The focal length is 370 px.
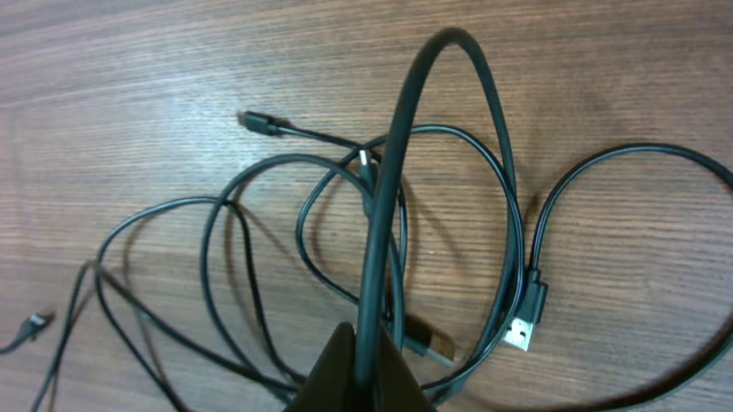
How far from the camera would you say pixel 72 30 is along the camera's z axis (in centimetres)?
23.1

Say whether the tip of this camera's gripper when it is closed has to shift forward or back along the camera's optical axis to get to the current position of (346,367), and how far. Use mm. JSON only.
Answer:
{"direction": "back", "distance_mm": 26}

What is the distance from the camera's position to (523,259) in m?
0.153

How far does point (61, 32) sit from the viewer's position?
0.234 m

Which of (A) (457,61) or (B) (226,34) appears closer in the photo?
(A) (457,61)

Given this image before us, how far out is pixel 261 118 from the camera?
191 mm

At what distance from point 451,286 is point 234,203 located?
0.121 m

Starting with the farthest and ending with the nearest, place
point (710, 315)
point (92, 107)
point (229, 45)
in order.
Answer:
1. point (92, 107)
2. point (229, 45)
3. point (710, 315)

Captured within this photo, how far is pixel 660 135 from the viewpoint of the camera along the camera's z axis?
14.5 centimetres

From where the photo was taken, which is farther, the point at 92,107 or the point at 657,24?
the point at 92,107

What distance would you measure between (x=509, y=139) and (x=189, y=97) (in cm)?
17.0

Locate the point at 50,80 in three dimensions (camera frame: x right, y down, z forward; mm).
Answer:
(-202, -81, 238)

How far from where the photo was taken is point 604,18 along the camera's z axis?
148mm

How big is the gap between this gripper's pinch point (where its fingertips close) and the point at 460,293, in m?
0.087

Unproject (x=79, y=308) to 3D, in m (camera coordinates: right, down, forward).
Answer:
(-0.184, 0.067, 0.239)

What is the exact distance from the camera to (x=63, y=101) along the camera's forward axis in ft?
0.772

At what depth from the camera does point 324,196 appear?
186 mm

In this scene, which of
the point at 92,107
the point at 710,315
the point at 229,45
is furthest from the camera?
the point at 92,107

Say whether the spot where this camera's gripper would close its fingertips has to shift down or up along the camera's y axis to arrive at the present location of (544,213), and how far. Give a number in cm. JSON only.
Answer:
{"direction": "up", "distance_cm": 3.1}

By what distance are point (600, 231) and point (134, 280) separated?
25.0cm

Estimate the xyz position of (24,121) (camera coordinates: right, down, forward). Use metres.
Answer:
(-0.226, -0.056, 0.246)

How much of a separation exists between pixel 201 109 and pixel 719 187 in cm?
23.9

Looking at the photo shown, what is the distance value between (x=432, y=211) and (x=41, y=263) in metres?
0.262

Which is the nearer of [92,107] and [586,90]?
[586,90]

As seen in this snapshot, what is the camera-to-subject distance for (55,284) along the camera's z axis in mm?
244

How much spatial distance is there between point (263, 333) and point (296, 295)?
2.9 cm

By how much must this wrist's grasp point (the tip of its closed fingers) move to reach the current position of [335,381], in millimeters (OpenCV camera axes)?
(-5, -5, -31)
